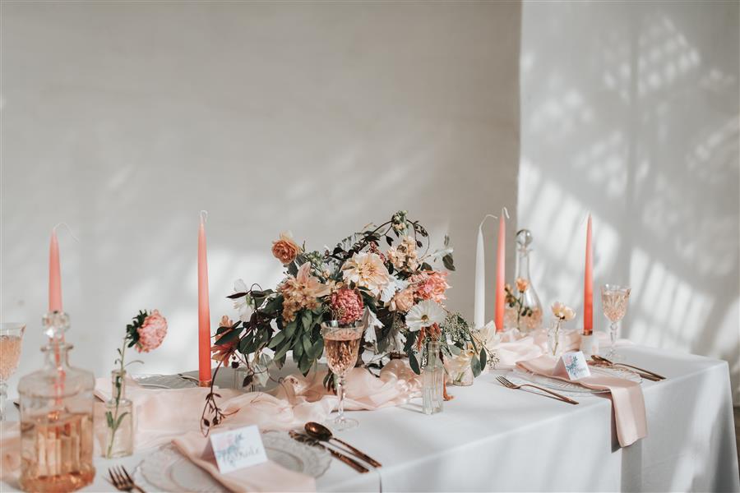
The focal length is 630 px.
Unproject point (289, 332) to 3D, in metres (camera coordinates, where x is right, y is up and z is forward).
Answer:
(-0.17, -0.18, 1.33)

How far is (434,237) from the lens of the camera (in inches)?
139

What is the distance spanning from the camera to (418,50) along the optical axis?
3.43 meters

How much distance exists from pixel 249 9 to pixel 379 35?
27.8 inches

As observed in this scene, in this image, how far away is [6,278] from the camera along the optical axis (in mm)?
2564

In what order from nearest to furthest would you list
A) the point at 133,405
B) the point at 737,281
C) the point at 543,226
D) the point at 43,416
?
the point at 43,416
the point at 133,405
the point at 543,226
the point at 737,281

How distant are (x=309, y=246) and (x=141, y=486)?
2.26m

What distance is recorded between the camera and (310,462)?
106 cm

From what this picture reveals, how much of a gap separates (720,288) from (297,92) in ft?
9.25

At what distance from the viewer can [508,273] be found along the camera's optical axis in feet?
10.6

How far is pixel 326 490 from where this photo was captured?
982 millimetres

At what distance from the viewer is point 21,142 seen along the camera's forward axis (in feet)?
8.44

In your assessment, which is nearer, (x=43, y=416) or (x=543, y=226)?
(x=43, y=416)

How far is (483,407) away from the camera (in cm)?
138

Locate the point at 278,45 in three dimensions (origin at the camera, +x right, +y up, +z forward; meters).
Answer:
(-0.45, 0.99, 3.08)

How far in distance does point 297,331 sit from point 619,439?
771 mm

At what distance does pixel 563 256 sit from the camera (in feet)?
10.6

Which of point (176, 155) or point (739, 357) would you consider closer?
point (176, 155)

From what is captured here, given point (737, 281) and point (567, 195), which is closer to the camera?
point (567, 195)

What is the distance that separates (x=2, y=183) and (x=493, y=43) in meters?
2.51

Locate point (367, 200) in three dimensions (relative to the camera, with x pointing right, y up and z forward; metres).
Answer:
(-0.01, 0.25, 3.37)

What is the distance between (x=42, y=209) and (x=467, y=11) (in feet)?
7.78

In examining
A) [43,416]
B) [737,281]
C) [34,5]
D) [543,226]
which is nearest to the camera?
[43,416]
